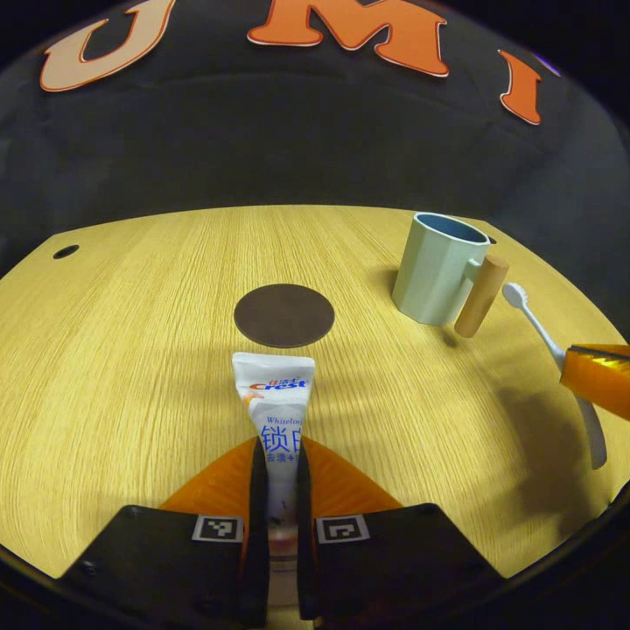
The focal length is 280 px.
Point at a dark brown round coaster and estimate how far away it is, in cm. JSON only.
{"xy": [283, 315], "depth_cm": 23.8}
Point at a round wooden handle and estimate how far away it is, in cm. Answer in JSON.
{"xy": [483, 297], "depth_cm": 16.4}
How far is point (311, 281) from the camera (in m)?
0.283
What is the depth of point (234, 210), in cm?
44.6
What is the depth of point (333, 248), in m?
0.342
